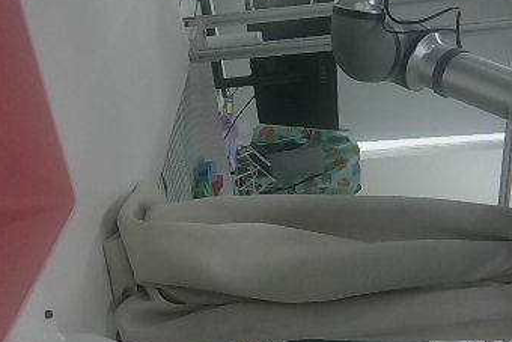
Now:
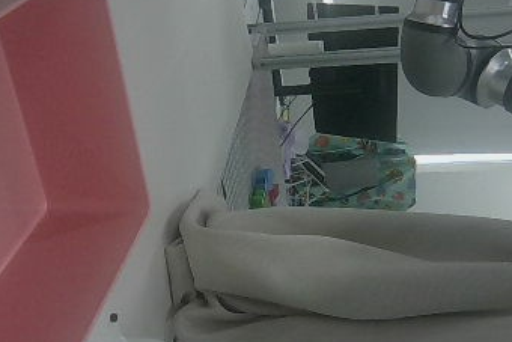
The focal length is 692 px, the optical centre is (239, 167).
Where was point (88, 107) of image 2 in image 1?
[6, 103]
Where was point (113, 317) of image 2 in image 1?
[48, 313]
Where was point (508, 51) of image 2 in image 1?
[434, 35]
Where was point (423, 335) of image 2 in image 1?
[361, 314]
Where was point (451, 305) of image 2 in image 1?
[386, 283]
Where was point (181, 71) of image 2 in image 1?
[113, 65]
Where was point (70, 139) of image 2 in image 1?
out of view
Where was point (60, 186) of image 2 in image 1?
out of view
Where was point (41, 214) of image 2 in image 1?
out of view
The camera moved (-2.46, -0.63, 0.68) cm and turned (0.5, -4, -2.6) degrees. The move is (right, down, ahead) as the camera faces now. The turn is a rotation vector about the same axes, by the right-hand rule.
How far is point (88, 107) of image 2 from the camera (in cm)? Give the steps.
Match in image 1: (6, 103)
Lens distortion: small
With the camera's turn undone = (6, 103) rotated by (-0.5, 4, 2.6) degrees = (62, 101)
Shift in x = 62 - 88 = -26 px
Pixels from centre = 62 - 239 = -177 px
Depth = (focal length · move right - pixels from centre · move ahead) / shift = (692 · (-2.46) - (-177) · 0.68) / (-26) = (-1702.32 - (-120.36)) / (-26) = -1581.96 / (-26) = 60.8 cm
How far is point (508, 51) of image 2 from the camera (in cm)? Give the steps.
Match in image 1: (434, 35)
Lens distortion: small
With the camera's turn undone = (434, 35) rotated by (-0.5, 4, 2.6) degrees = (493, 49)
Shift in x = 493 - 508 = -15 px
Pixels from centre = 493 - 239 = 254 px
Depth = (focal length · move right - pixels from centre · move ahead) / shift = (692 · (-2.46) - 254 · 0.68) / (-15) = (-1702.32 - 172.72) / (-15) = -1875.04 / (-15) = 125.0 cm
